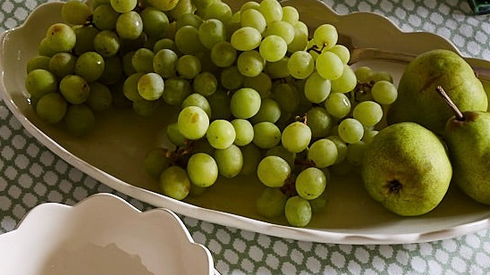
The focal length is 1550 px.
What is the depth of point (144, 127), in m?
1.08
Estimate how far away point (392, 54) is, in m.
1.13
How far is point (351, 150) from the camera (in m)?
1.05
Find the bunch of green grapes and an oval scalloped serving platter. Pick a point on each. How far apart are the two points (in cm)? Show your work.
Bunch of green grapes: at (211, 86), depth ≈ 104.1 cm
Oval scalloped serving platter: at (238, 199), depth ≈ 104.7 cm
Difference in the image plane ≈ 7.8 cm
Depth difference = 104.7 − 104.1 = 0.6 cm
Straight-line distance = √(difference in the image plane² + depth difference²) = √(7.8² + 0.6²) = 7.8 cm
